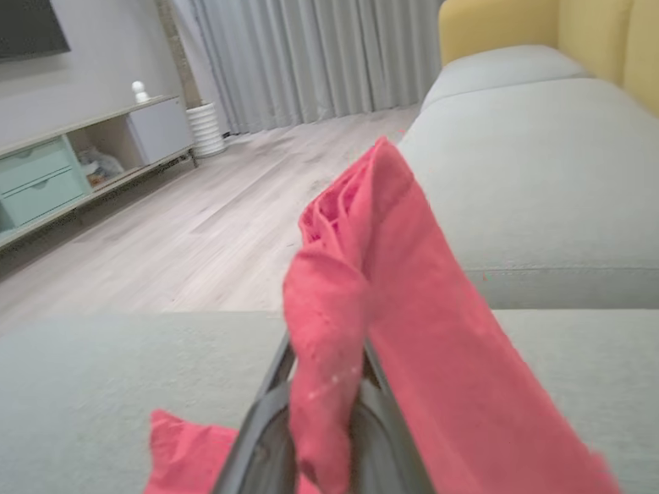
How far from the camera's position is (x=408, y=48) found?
3.303 metres

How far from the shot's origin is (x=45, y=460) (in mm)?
278

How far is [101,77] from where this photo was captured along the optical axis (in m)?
2.718

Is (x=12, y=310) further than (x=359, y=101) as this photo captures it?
No

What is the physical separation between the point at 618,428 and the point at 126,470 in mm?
297

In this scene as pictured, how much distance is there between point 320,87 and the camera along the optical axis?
3.616 m

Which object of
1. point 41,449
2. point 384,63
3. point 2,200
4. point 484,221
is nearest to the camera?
point 41,449

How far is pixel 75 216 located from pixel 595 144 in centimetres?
264.7

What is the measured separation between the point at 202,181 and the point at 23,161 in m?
0.959

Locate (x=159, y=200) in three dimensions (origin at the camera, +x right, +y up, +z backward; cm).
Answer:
(-99.9, 27.3, -246.6)

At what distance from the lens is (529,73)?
1499mm

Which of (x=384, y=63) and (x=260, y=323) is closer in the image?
(x=260, y=323)

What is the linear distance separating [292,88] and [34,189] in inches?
90.83

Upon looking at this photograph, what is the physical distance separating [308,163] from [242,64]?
175.8cm

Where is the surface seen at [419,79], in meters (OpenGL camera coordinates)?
(0.689, 1.285, -3.373)

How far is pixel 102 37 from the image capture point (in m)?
2.747

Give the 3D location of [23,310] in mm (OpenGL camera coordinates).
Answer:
(-1115, -227, -1459)

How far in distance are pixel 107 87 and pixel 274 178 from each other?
4.467ft

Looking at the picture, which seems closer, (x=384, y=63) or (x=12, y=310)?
(x=12, y=310)

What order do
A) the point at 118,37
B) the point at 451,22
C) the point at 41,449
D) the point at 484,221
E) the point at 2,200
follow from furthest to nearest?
the point at 118,37, the point at 451,22, the point at 2,200, the point at 484,221, the point at 41,449

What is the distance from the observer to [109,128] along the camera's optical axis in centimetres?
253.9

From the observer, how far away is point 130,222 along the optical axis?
2.163 m

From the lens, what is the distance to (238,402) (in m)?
0.292
